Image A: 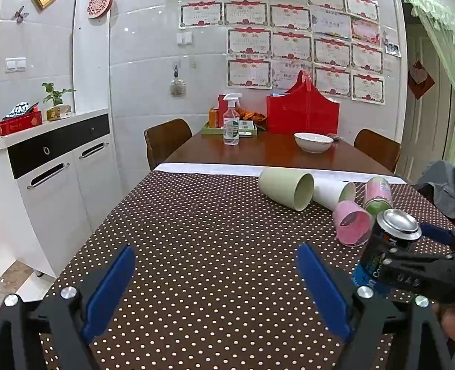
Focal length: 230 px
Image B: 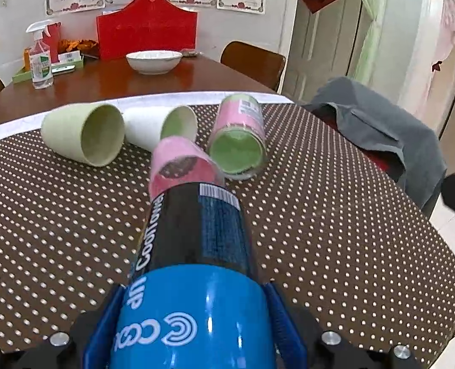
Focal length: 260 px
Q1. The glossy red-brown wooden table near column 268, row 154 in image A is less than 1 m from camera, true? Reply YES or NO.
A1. YES

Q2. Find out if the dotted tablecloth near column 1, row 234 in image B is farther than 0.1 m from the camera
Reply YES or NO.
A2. YES

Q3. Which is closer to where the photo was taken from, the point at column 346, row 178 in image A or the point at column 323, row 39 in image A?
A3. The point at column 346, row 178 in image A

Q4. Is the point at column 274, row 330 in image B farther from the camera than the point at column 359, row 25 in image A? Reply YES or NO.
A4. NO

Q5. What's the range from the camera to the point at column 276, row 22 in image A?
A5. 1.135 m

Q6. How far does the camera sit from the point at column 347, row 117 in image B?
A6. 0.720 m

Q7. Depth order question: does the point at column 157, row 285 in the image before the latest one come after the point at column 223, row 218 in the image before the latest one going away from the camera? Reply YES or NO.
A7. NO

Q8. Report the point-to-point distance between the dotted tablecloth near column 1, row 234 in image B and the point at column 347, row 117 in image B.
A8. 0.841 m

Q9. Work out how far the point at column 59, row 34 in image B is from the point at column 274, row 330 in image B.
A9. 1.321 m

